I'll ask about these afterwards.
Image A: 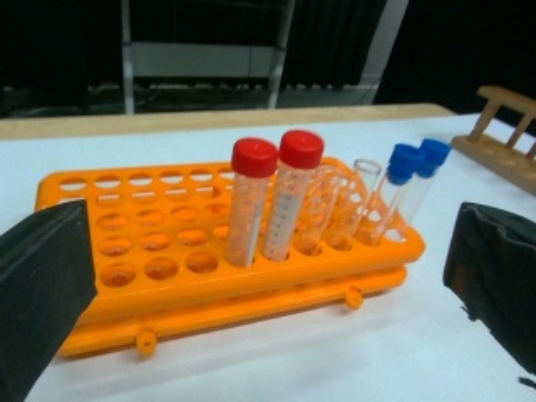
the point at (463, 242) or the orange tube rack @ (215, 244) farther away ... the orange tube rack @ (215, 244)
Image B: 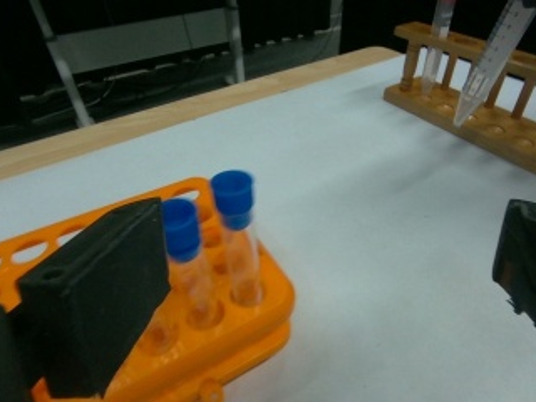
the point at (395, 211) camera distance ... 289 mm
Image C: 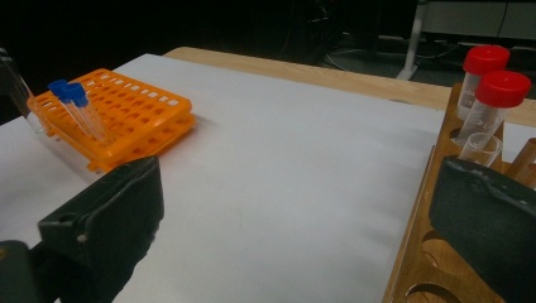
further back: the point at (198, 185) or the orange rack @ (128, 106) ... the orange rack @ (128, 106)
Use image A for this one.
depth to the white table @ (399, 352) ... 238 mm
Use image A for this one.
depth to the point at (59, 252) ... 70 mm
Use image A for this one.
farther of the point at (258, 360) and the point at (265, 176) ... the point at (258, 360)
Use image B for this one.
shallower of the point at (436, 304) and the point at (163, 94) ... the point at (436, 304)
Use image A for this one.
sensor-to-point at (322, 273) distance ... 225 mm
